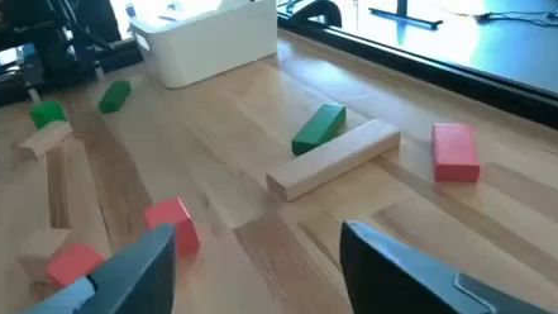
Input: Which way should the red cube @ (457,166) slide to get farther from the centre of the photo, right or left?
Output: right
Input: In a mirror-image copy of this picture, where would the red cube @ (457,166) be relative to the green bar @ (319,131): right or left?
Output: left
